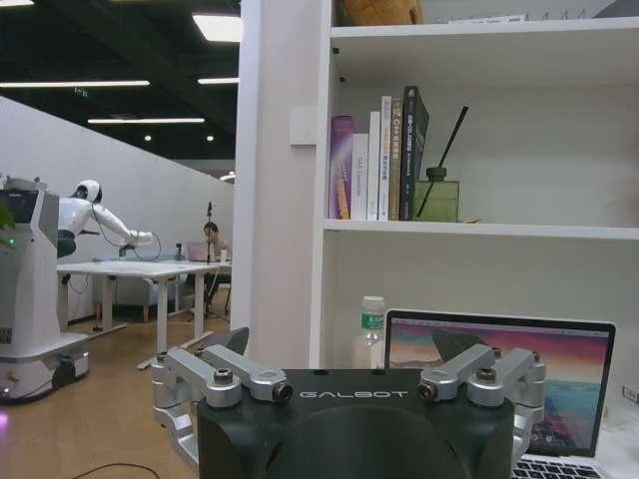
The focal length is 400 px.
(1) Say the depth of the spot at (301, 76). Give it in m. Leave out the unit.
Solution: 0.954
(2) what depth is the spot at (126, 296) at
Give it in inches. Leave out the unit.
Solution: 168.5
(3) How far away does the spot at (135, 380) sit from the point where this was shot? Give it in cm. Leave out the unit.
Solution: 265.8
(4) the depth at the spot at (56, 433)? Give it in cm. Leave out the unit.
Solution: 197.7
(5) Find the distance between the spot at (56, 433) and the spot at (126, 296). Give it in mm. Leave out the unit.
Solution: 2464
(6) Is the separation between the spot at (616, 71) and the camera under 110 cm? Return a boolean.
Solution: True
